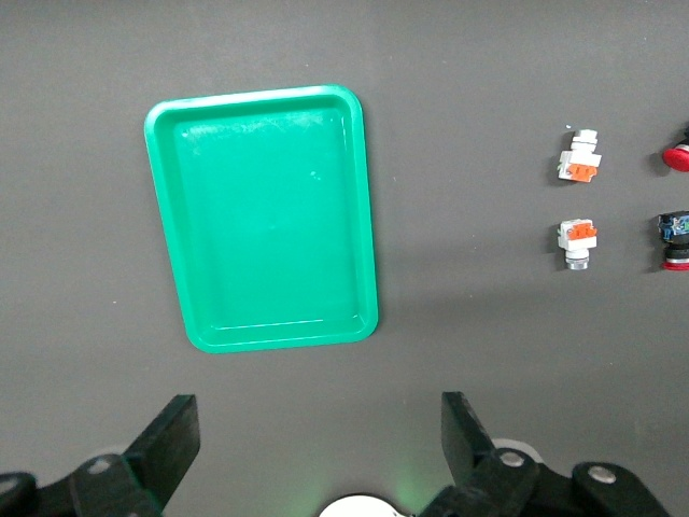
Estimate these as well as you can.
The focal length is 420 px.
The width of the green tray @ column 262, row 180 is 263 mm.
